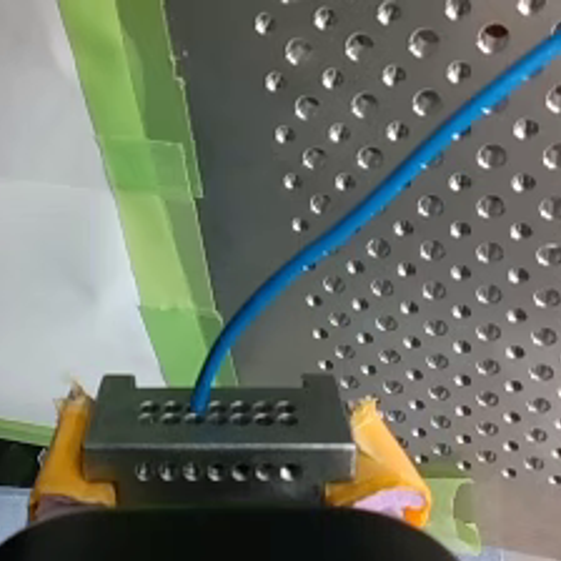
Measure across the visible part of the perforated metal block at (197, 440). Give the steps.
Physical size ≈ 4.1 cm
Endpoints: (86, 440), (351, 440)
Apparent size = 351 - 86 = 265 px
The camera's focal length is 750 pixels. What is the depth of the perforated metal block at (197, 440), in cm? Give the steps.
Distance from the camera = focal length * physical size / apparent size = 750 * 4.1 / 265 = 11.6 cm
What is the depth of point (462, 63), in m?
0.235
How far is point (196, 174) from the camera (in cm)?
30.2
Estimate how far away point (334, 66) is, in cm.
24.9
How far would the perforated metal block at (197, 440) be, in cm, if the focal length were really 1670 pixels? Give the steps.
Distance from the camera = focal length * physical size / apparent size = 1670 * 4.1 / 265 = 25.8 cm
